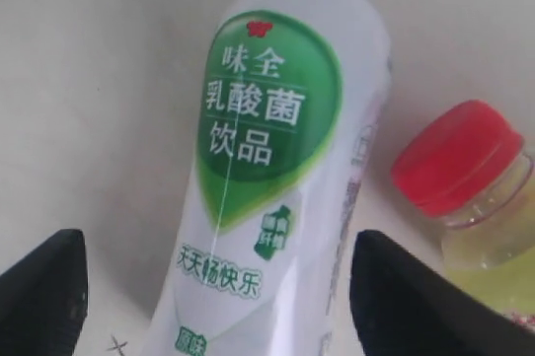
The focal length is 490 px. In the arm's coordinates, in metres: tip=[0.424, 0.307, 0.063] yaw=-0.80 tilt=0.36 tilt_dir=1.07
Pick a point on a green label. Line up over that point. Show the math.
Green label: at (270, 159)
Spot straight below the gripper: (223, 237)
Error right in the picture: about 0.013 m
Error up in the picture: about 0.024 m
Picture right, in the arm's axes = (cos(yaw), sin(yaw)) = (cos(-0.80), sin(-0.80)) = (0.697, -0.717)
Picture up, in the arm's axes = (-sin(yaw), cos(yaw)) = (0.717, 0.697)
Move = error right * picture right + error up * picture up = 0.013 * (0.697, -0.717) + 0.024 * (0.717, 0.697) = (0.026, 0.007) m
Goal = tip + move = (0.424, 0.307) + (0.026, 0.007) = (0.450, 0.314) m
Length of the move = sqrt(0.026^2 + 0.007^2) = 0.027 m
Lined up before the move (within 0.02 m)? 0.027 >= 0.02, so no
